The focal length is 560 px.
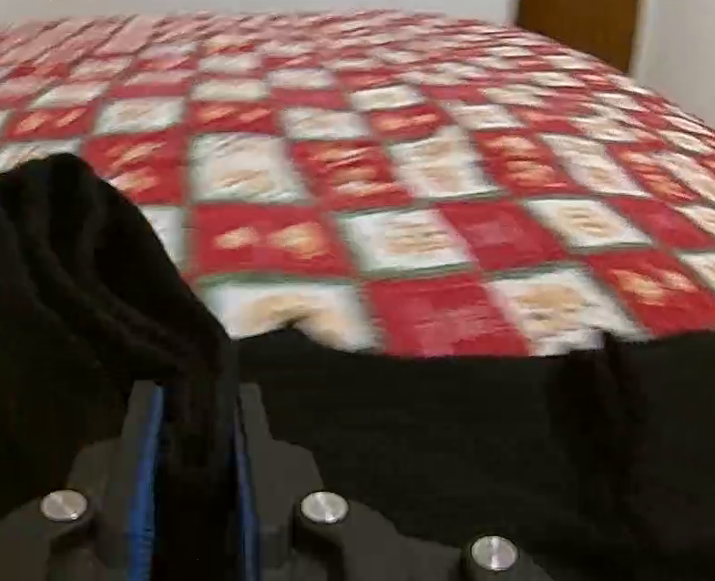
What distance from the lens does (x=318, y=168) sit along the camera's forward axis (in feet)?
1.534

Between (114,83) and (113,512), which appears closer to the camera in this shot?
(113,512)

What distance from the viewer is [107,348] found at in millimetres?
111

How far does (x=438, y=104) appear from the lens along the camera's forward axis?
64.8cm

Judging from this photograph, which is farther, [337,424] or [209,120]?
[209,120]

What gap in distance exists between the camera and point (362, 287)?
1.064 ft

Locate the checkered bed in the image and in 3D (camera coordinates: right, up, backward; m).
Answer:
(393, 147), at (0.039, 0.136, -0.533)

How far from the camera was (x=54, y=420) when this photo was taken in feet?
0.349

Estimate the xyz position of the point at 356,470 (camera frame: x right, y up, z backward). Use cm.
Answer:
(0.2, -6.4, -19.4)

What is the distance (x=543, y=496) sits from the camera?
0.658 ft

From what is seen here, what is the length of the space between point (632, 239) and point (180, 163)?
0.377 metres

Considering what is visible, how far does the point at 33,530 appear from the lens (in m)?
0.066

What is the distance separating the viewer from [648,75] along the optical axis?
266.4cm

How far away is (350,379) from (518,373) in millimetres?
81

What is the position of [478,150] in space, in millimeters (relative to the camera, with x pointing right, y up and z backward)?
(126, 134, -538)

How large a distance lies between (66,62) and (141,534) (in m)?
0.876

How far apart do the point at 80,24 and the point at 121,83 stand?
28.89 inches

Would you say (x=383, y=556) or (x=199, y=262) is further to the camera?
(x=199, y=262)
